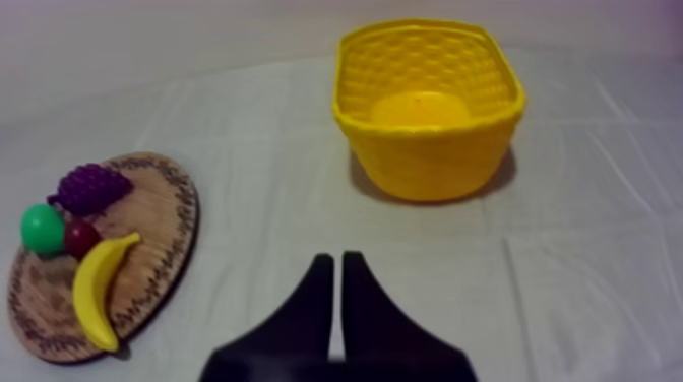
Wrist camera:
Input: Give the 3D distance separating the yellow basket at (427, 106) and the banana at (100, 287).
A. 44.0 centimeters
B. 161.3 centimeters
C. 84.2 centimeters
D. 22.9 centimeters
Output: A.
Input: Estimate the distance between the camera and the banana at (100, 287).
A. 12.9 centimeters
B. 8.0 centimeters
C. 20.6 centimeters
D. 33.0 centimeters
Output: D.
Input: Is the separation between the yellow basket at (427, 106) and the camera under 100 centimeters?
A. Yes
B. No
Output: A.
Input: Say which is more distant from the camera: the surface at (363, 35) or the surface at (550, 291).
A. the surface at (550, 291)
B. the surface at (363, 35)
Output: B.
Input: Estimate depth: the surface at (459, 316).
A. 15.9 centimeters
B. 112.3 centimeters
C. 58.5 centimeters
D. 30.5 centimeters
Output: D.
